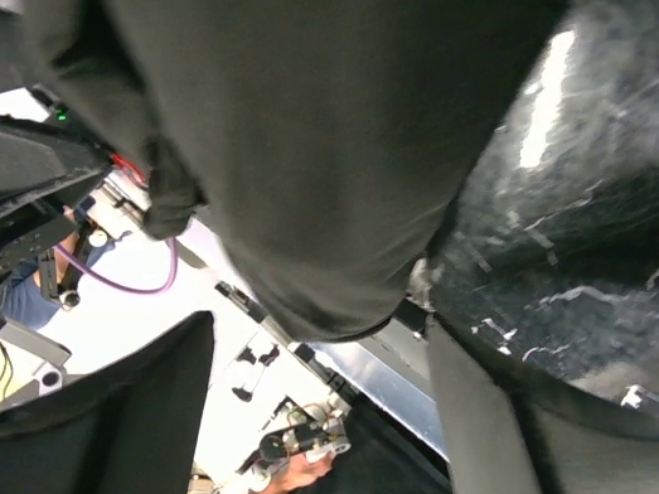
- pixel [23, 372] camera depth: 82.8 centimetres
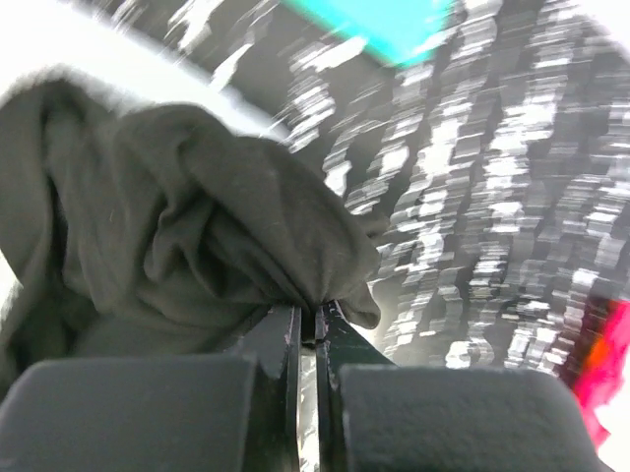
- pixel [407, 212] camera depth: 43.2 centimetres
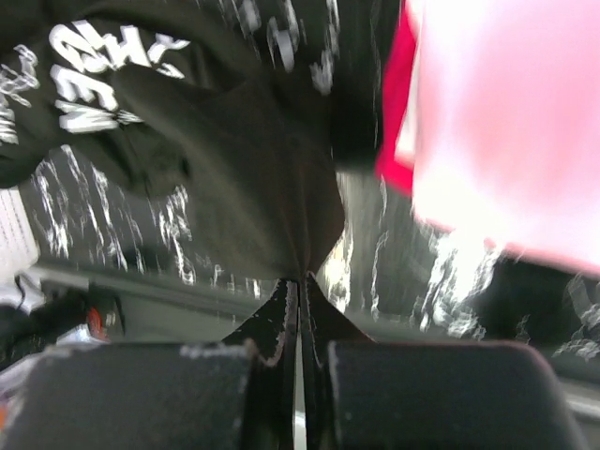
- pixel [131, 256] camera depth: 51.6 centimetres
